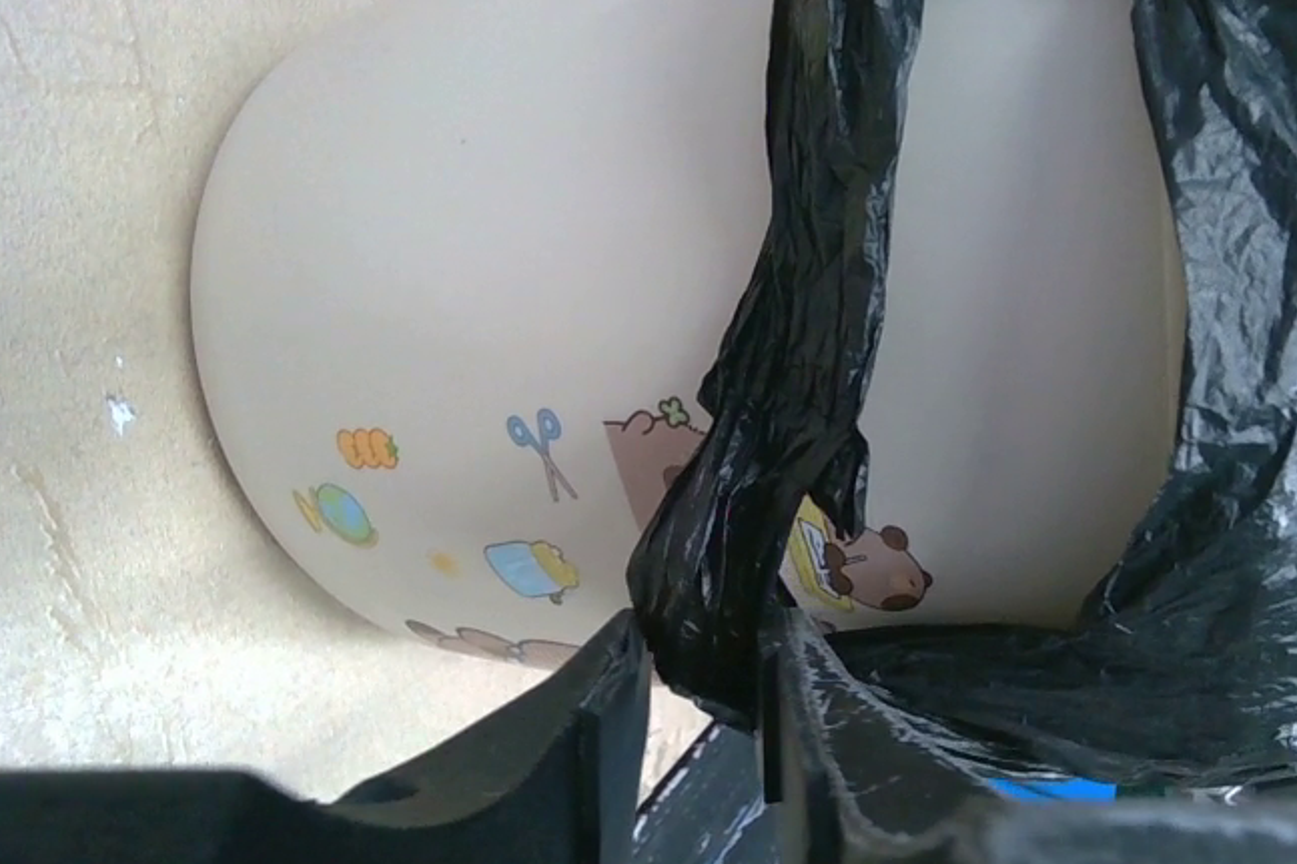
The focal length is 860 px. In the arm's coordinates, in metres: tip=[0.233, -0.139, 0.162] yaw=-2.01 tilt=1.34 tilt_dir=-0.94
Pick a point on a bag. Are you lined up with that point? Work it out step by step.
Bag: at (1211, 678)
Going straight down, the gripper lands at: (715, 626)
Error right in the image ~ 0.009 m
Error up in the image ~ -0.008 m
Image right, in the arm's axes = (cos(yaw), sin(yaw)) = (cos(-2.01), sin(-2.01)) = (-0.425, -0.905)
Image up, in the arm's axes = (-sin(yaw), cos(yaw)) = (0.905, -0.425)
Move = error right * image right + error up * image up = 0.009 * (-0.425, -0.905) + (-0.008) * (0.905, -0.425) = (-0.011, -0.005) m
New position = tip + move = (0.233, -0.139) + (-0.011, -0.005) = (0.222, -0.144) m
Length of the move = sqrt((-0.011)**2 + (-0.005)**2) = 0.012 m
Lined up (within 0.02 m)? 0.012 < 0.02, so yes
